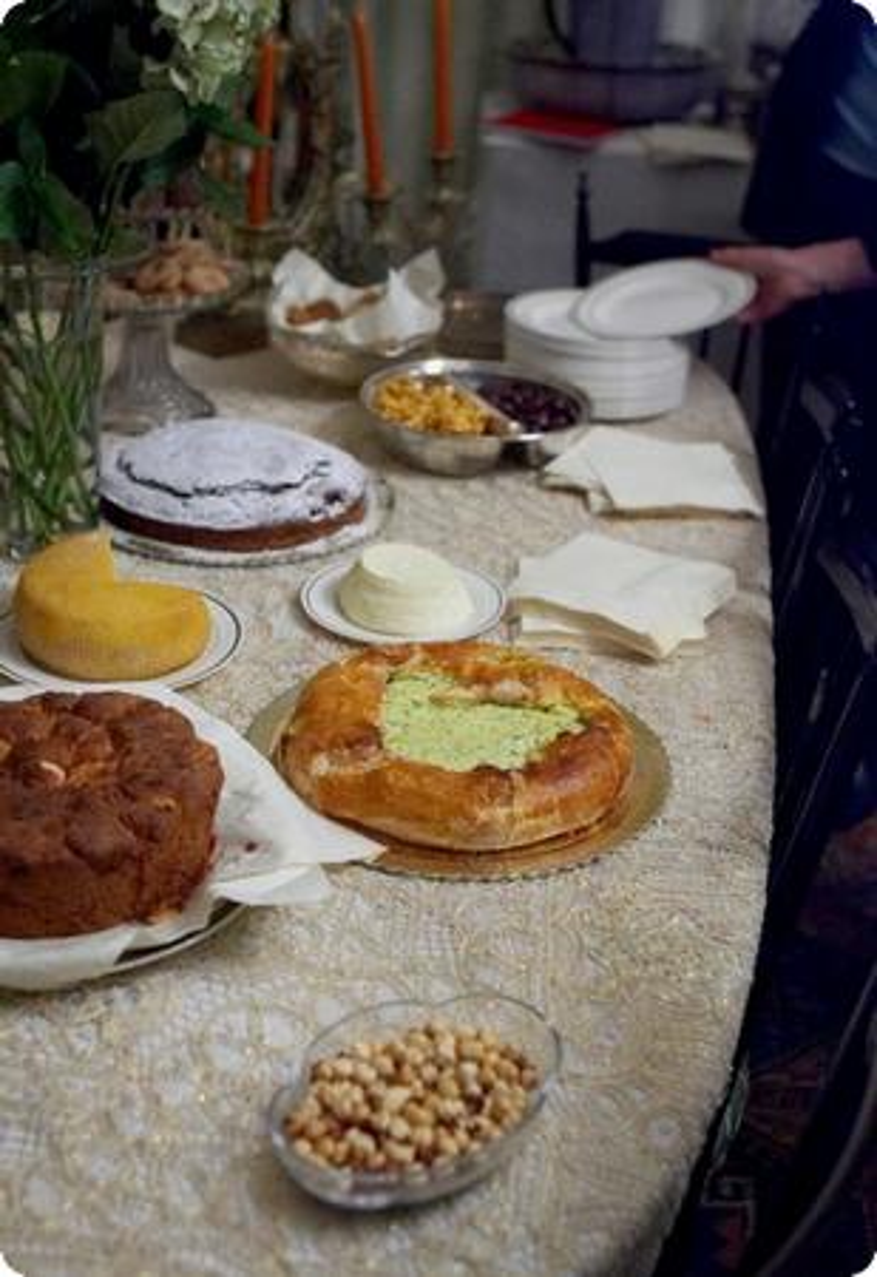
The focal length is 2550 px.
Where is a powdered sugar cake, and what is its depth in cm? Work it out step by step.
Pixel: (231, 486)
Edges: (100, 481), (364, 492)
Apparent size = √((364 - 100)² + (492 - 481)²) = 264 px
Physical size ≈ 23.7 cm
Distance from the camera = focal length · physical size / apparent size = 2550 · 23.7 / 264 = 228.9 cm
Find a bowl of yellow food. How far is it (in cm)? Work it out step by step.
Pixel: (469, 415)
Edges: (364, 407), (586, 418)
Apparent size = √((586 - 364)² + (418 - 407)²) = 222 px
Physical size ≈ 22.1 cm
Distance from the camera = focal length · physical size / apparent size = 2550 · 22.1 / 222 = 253.9 cm
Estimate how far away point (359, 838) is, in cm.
175.0
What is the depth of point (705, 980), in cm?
167.9
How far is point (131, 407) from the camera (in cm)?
260.0
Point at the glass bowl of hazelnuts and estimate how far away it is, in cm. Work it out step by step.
Pixel: (412, 1099)
Edges: (279, 1156), (557, 1037)
Apparent size = √((557 - 279)² + (1156 - 1037)²) = 302 px
Physical size ≈ 17.8 cm
Distance from the camera = focal length · physical size / apparent size = 2550 · 17.8 / 302 = 150.3 cm
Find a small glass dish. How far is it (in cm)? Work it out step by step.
Pixel: (393, 1025)
Edges: (290, 1176), (546, 1020)
Apparent size = √((546 - 290)² + (1176 - 1020)²) = 300 px
Physical size ≈ 18.2 cm
Distance from the camera = focal length · physical size / apparent size = 2550 · 18.2 / 300 = 154.7 cm
